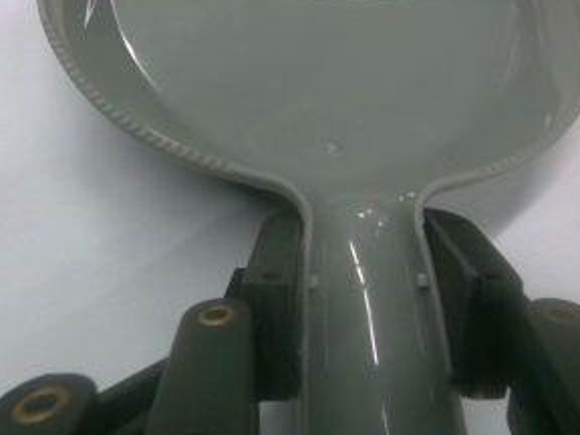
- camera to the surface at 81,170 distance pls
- 0.139 m
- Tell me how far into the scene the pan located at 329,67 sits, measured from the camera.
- 0.156 m
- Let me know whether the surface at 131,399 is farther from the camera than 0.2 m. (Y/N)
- N
